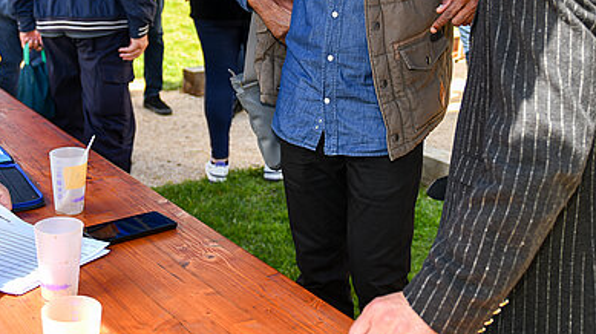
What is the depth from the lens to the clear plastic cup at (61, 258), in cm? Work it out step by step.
Opposite edges: (57, 216), (65, 295)
True size across the view ≈ 13.9 cm
Size in the image = √((65 - 57)² + (295 - 216)²) = 79 px
Focal length ≈ 870 px
Distance from the camera = focal length · true size / size in the image = 870 · 13.9 / 79 = 153.1 cm
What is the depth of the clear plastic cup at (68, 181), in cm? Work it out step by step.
Opposite edges: (69, 146), (69, 216)
True size across the view ≈ 15.9 cm
Size in the image = 216 - 146 = 70 px
Distance from the camera = focal length · true size / size in the image = 870 · 15.9 / 70 = 197.6 cm
